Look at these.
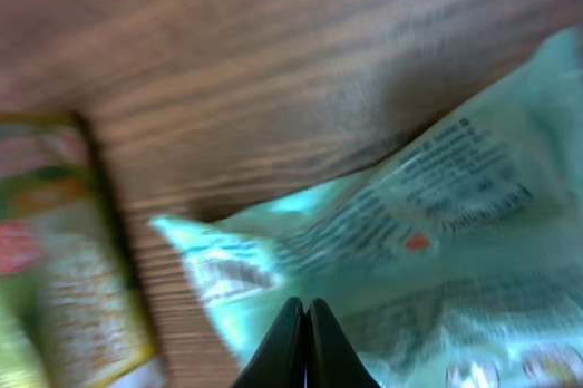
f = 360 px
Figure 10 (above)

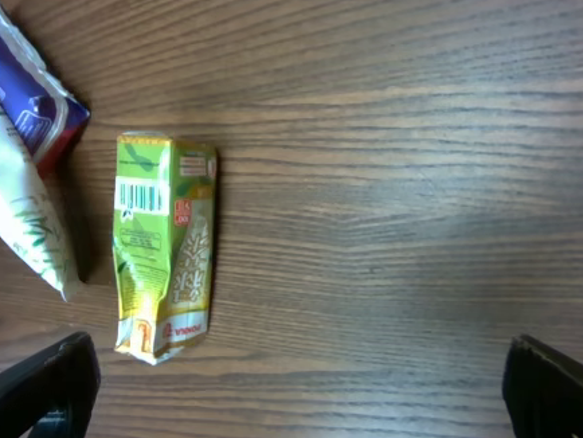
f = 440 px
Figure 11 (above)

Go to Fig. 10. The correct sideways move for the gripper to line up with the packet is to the left.
